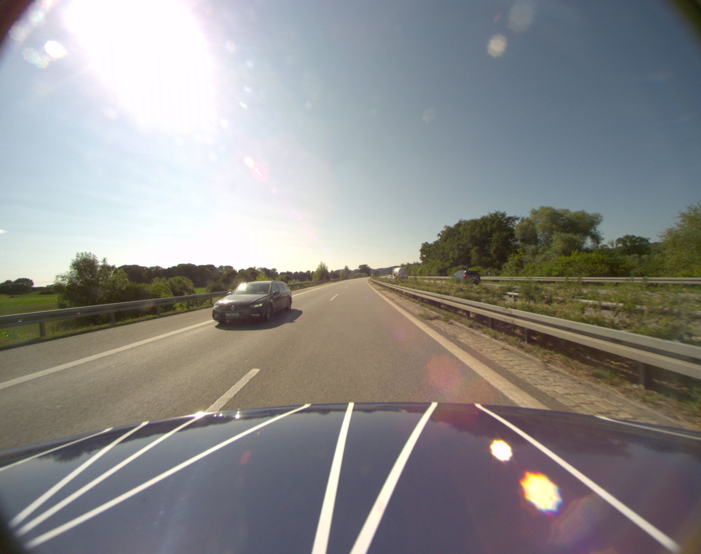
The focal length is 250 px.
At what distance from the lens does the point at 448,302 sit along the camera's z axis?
7982 millimetres

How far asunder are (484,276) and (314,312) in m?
17.7

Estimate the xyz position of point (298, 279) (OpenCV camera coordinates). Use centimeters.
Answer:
(-1300, -10, 6053)

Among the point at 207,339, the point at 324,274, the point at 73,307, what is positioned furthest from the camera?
the point at 324,274

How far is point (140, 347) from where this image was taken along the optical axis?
21.3 feet

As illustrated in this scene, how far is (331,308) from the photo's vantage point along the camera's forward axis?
512 inches

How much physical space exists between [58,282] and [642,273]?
188 feet

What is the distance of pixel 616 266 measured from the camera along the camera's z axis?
21521mm

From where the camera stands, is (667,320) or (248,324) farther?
(248,324)

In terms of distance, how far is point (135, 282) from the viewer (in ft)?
106

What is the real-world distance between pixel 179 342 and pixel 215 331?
1.34 metres

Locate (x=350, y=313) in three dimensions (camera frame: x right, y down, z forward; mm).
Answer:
(-86, 1504, 11131)

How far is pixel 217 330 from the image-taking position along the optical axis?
794cm

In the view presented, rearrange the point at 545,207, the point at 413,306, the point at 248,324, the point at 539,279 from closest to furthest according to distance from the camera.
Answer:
the point at 248,324, the point at 413,306, the point at 539,279, the point at 545,207

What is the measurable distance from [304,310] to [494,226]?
169ft

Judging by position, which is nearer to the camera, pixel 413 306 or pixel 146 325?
pixel 146 325

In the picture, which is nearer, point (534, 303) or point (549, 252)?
point (534, 303)

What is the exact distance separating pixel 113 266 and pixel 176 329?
3628 centimetres

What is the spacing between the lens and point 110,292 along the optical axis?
29124mm

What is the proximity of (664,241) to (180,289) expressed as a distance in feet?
334

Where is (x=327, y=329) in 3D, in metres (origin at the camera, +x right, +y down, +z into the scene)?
(-0.79, 1.59, 7.90)

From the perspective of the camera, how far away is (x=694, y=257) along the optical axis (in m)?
19.8

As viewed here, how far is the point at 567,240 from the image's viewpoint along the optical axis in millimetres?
38681
